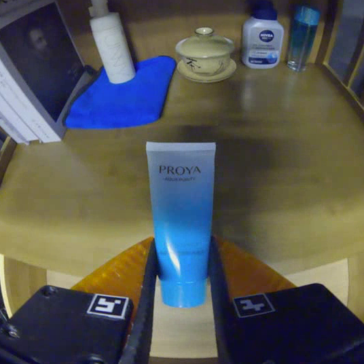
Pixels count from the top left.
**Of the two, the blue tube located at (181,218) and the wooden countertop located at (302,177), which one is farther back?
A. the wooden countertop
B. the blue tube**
A

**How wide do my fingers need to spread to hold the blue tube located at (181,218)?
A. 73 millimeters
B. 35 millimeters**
B

